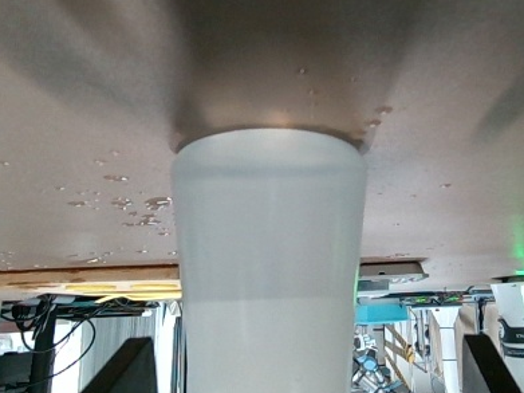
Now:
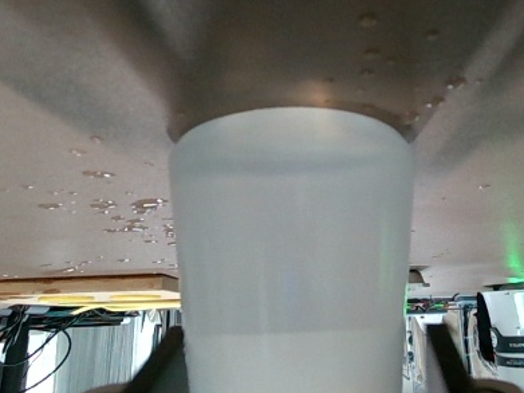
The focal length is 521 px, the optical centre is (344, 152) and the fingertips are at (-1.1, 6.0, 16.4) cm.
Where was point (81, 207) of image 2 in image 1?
[103, 204]
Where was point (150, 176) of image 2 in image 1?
[159, 179]
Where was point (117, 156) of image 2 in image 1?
[131, 163]
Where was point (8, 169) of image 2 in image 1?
[45, 175]
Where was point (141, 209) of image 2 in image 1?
[154, 206]
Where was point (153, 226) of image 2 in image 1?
[165, 220]
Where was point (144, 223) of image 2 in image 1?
[157, 217]
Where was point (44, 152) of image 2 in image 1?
[74, 161]
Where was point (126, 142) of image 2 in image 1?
[138, 153]
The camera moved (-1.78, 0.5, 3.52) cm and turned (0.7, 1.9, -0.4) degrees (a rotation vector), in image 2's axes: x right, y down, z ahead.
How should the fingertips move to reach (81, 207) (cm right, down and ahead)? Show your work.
Same point in image 1: (103, 204)
Lens distortion: small
Corrected for the turn = (103, 204) rotated by (-0.7, -1.9, 0.4) degrees = (81, 210)
Parallax in y = 210 - 207 = 3 px, too small to triangulate
Estimated depth ≈ 22.4 cm
Right of the camera ≈ -11.5 cm
Down from the camera ≈ 2.4 cm
Offset = (right, down, depth) - fingertips = (-11.5, 2.4, 22.4) - (-1.1, 6.0, 16.4) = (-10.4, -3.6, 6.0) cm
Would the fingertips close on that exact spot? no
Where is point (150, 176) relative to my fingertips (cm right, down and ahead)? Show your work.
Same point in image 1: (159, 179)
Lens distortion: small
Corrected for the turn = (159, 179) rotated by (-0.7, -1.9, 0.4) degrees = (139, 184)
Parallax in x = 139 - 150 = -11 px
Pixels from centre = 139 - 344 = -205 px
Depth = (focal length · move right - pixels from centre · move ahead) / parallax = (521 · (-1.78) - (-205) · 3.52) / (-11) = (-927.38 - (-721.6)) / (-11) = -205.78 / (-11) = 18.7 cm
Right of the camera = (x - centre x) · depth / focal length = (150 - 344) · 18.7 / 521 = -7.0 cm
Down from the camera = (y - centre y) · depth / focal length = (176 - 152) · 18.7 / 521 = 0.9 cm
Offset = (right, down, depth) - fingertips = (-7.0, 0.9, 18.7) - (-1.1, 6.0, 16.4) = (-5.9, -5.1, 2.3) cm
Would the fingertips close on that exact spot? no
